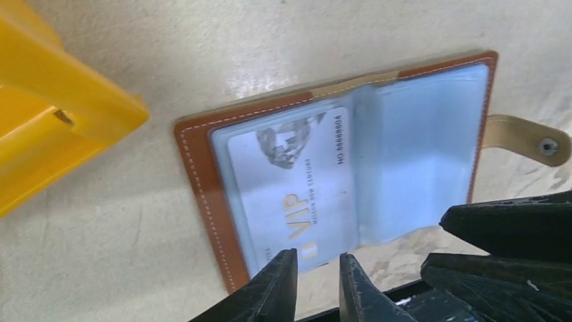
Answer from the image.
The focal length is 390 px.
Prompt: Am I, at my fingertips, closer than 6 inches to the orange plastic compartment tray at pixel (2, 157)? Reply YES or NO.
Response: YES

Prompt: Am I, at my fingertips, closer than 4 inches to the white credit card? Reply YES or NO.
Response: YES

